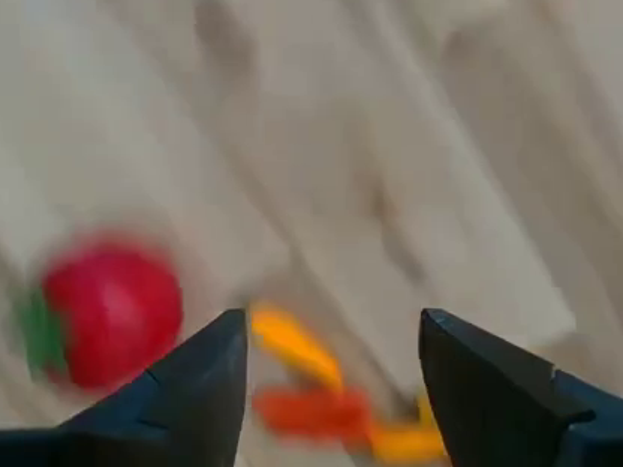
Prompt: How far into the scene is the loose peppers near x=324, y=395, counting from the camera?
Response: 9.4in.

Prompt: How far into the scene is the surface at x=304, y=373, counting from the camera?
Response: 9.6in.

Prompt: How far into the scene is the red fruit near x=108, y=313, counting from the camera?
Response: 7.1in.

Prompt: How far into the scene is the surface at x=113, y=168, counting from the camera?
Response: 9.0in.

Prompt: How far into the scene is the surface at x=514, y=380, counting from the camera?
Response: 2.8in.

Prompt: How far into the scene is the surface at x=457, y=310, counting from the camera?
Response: 9.1in.

